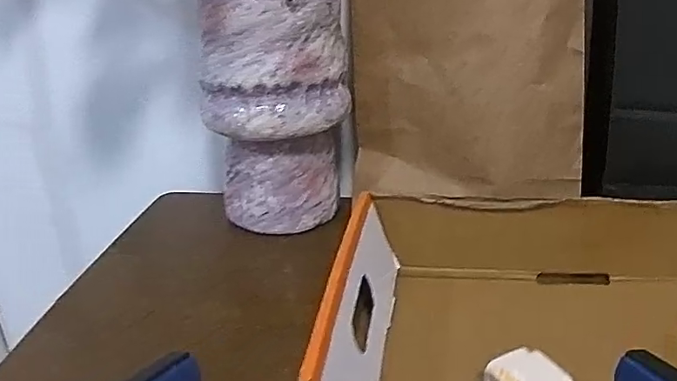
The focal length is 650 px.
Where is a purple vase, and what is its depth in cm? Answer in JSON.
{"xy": [274, 56], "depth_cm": 50.2}
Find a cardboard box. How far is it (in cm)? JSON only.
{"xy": [434, 289], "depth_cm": 49.1}
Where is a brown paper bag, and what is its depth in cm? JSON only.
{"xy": [463, 22], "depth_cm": 54.0}
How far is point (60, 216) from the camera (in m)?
0.734
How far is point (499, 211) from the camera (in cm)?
48.6
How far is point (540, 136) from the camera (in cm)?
55.4
